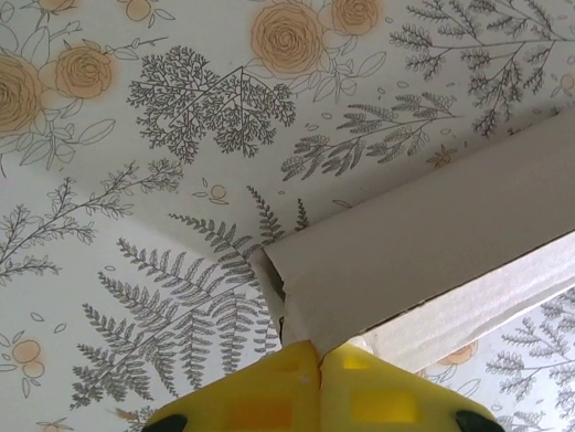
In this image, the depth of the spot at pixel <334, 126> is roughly 9 in.
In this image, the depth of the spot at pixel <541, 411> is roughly 10 in.
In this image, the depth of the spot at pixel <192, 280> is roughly 9 in.
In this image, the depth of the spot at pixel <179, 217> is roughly 9 in.
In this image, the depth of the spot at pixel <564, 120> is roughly 9 in.
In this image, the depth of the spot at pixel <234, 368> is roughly 9 in.
